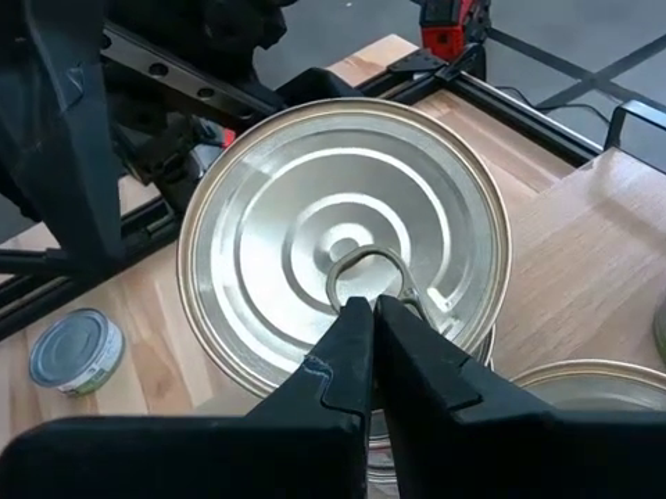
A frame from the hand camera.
Q: How far back from the lens is the silver ringed tin at x=344, y=250? Roughly is fine.
A: 144 mm
Q: Range to the point at x=640, y=451? Roughly is fine.
A: 35 mm
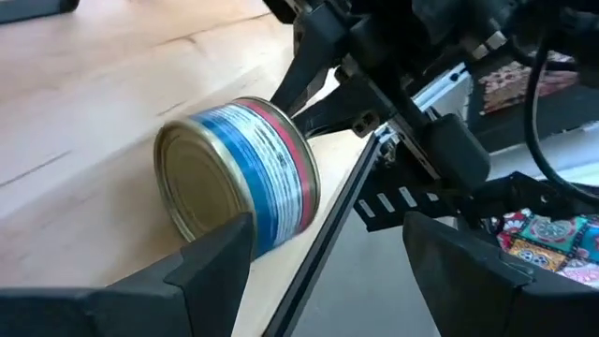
Q: How far back from the lens is the blue-labelled tin at x=244, y=178? Roughly is fine.
A: 118 mm
Q: Range to the point at x=563, y=244? Roughly is fine.
A: 2062 mm
